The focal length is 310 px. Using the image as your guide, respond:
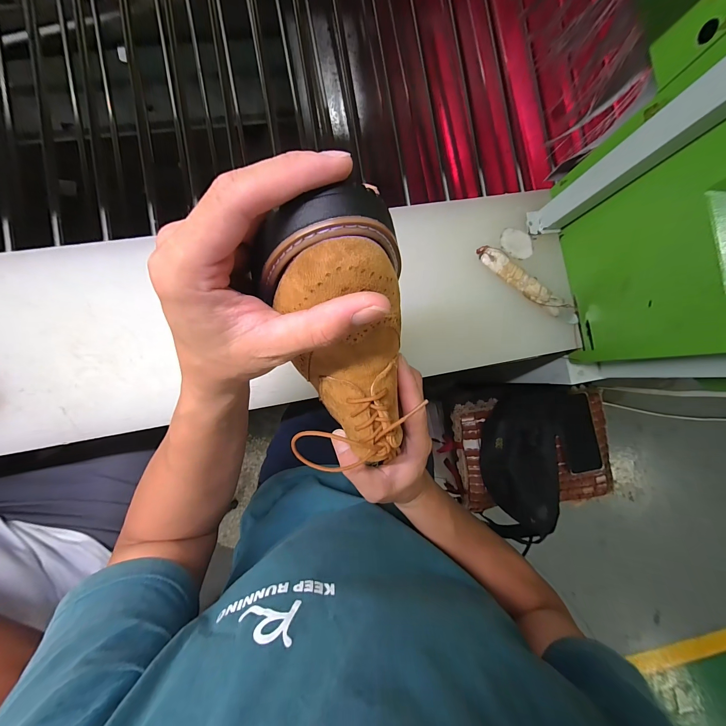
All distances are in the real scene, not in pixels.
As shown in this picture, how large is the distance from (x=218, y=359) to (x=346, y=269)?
0.088 m

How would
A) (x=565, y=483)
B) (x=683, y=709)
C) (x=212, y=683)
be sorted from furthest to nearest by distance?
(x=683, y=709)
(x=565, y=483)
(x=212, y=683)

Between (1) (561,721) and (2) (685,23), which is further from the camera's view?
(2) (685,23)

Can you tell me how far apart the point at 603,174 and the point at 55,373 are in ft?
2.232

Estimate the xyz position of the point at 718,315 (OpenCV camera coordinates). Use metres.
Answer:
(0.327, -0.043, 0.286)

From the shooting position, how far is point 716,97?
0.242 metres

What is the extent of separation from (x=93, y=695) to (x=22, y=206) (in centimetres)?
61.0

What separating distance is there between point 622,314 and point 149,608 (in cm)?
55.5

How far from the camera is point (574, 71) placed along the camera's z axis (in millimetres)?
411

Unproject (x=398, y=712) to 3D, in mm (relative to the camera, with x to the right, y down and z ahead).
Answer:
(20, 193, 171)

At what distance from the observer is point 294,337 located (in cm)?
16.3

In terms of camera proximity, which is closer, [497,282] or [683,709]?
[497,282]

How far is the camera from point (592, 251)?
1.355ft

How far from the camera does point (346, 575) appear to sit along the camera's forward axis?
0.260 meters

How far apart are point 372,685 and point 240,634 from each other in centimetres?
9.0

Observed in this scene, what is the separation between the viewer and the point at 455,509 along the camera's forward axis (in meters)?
0.361

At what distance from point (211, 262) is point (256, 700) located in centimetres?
23.6

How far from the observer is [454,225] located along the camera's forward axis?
433mm

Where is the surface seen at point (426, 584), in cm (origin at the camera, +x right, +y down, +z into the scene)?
(5.6, 19.7, 27.5)

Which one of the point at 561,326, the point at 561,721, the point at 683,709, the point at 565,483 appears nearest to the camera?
the point at 561,721

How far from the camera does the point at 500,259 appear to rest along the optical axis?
1.404ft

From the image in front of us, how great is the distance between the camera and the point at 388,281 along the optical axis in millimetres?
172

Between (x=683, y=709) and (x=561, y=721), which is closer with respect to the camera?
(x=561, y=721)
